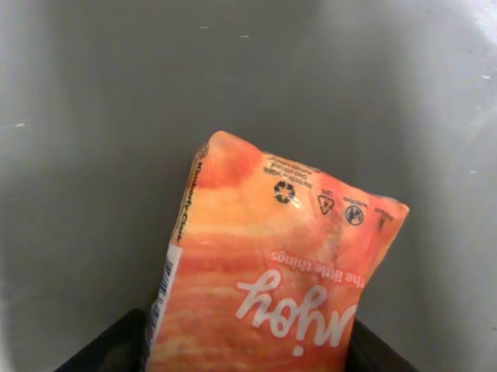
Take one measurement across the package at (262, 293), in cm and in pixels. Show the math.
Real span ≈ 4.3 cm
Endpoints: (166, 259), (351, 325)
Span in pixels = √((351 − 166)² + (325 − 259)²) = 196 px
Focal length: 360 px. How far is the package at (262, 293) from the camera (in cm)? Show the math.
Distance from the camera = focal length × real span / span in pixels = 360 × 4.3 / 196 = 7.9 cm
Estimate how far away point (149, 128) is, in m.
0.091
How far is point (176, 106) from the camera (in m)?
0.093
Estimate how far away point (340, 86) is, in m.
0.104
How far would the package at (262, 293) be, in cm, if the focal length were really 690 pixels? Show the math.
Distance from the camera = focal length × real span / span in pixels = 690 × 4.3 / 196 = 15.1 cm
